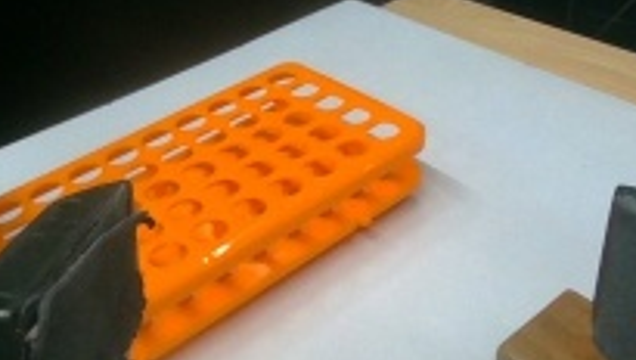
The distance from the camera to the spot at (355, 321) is 32.3 centimeters.
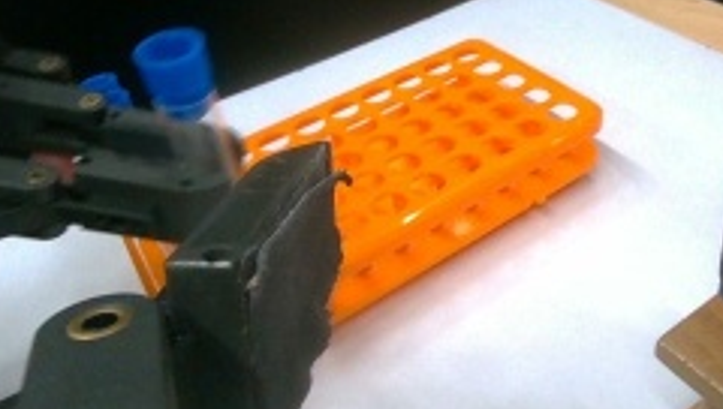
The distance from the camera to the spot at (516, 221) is 36.0 centimeters.
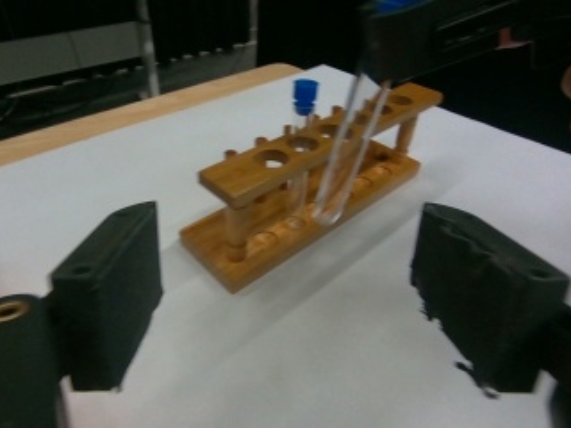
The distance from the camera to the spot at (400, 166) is 39.0 centimeters.
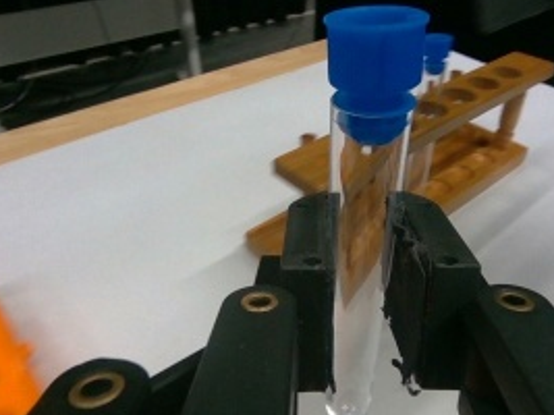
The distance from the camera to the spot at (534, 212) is 31.7 centimeters.
